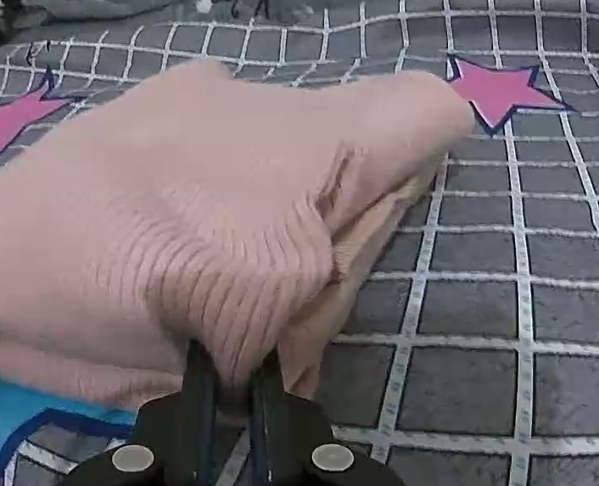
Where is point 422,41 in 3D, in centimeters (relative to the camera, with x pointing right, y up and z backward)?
(11.8, 18.4, -45.3)

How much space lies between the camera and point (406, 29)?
454mm

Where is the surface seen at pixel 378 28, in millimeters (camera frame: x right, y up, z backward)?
(79, 201, -463)

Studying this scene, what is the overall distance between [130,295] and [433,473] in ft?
0.325

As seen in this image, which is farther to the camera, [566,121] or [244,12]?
[244,12]

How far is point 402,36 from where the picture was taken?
1.504 feet

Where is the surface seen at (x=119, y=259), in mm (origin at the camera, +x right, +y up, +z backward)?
(-48, -5, -134)

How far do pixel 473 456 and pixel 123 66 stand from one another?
1.716ft

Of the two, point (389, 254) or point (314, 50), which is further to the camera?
point (314, 50)

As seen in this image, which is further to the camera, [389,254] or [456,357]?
[389,254]

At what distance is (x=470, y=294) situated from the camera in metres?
0.195

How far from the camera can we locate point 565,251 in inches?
8.22

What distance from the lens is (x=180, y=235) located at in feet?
0.453

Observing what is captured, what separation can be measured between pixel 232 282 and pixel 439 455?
8.2 cm

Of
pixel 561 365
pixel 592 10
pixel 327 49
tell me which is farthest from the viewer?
pixel 327 49

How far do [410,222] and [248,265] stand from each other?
0.140 m

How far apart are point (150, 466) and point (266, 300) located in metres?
0.051

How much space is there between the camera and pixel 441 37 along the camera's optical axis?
1.465ft

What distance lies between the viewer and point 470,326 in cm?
18.0

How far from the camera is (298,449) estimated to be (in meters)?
0.086

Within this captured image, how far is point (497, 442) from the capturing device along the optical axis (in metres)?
0.141

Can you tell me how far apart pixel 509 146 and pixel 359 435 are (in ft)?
0.732

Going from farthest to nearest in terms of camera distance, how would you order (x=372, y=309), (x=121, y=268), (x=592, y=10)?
(x=592, y=10) → (x=372, y=309) → (x=121, y=268)
